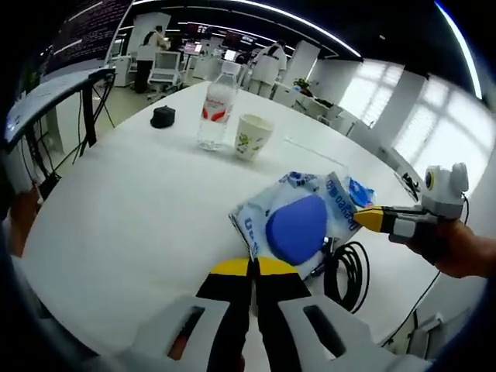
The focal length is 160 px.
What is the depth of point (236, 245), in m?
0.20
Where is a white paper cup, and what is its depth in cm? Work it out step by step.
Location: (256, 131)
Edge pixels: (237, 131), (265, 144)
Size in the image = sqrt((265 - 237)^2 + (144 - 131)^2) = 31 px
Actual size: about 5.9 cm
Depth = focal length * actual size / size in the image = 160 * 5.9 / 31 = 30.5 cm
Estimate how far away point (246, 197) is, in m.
0.27
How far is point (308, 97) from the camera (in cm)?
304.6
